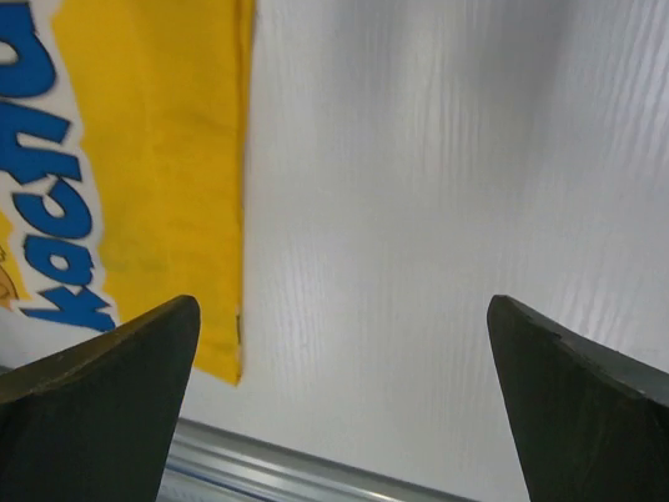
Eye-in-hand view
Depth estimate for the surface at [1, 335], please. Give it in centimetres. 41.9
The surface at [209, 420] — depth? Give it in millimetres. 390
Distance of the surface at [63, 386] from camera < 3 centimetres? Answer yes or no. No.
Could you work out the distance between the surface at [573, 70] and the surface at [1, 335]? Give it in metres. 0.462
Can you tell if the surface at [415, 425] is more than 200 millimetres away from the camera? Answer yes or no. Yes.
